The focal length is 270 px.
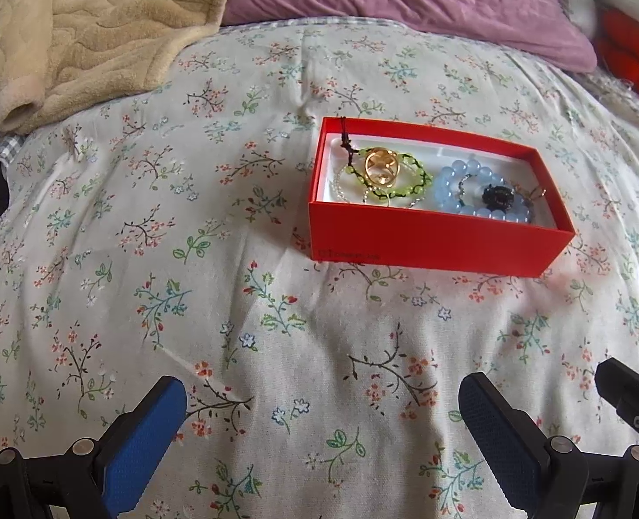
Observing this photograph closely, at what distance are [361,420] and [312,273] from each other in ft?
0.33

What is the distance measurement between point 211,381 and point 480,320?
0.571 feet

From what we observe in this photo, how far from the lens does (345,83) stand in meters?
0.33

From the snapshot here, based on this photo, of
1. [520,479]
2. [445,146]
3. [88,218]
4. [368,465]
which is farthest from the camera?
[88,218]

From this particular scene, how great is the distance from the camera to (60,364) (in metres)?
0.17

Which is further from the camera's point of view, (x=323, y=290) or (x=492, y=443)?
(x=323, y=290)

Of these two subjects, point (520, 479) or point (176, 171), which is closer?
point (520, 479)

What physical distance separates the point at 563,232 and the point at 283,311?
191mm

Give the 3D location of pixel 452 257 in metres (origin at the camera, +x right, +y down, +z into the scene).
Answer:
(0.089, -0.002, 0.203)

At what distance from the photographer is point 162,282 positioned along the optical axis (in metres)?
0.21

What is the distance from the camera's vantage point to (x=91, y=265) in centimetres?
22.4

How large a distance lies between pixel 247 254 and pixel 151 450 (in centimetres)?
15.3

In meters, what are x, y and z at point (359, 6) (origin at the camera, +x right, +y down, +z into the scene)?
(0.069, -0.469, 0.454)

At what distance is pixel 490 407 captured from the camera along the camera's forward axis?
0.08 metres

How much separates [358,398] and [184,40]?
0.52 m

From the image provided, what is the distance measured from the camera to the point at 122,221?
0.812ft

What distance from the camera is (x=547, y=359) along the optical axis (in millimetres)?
169

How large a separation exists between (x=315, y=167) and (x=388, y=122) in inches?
3.03

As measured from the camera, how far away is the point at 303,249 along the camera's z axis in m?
0.23

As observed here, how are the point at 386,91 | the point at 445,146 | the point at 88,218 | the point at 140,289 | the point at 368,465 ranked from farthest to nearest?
1. the point at 386,91
2. the point at 88,218
3. the point at 445,146
4. the point at 140,289
5. the point at 368,465

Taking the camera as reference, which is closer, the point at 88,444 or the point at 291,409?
the point at 88,444

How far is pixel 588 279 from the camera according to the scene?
19.9 cm

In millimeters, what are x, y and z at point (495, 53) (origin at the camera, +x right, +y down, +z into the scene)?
(279, -338, 382)
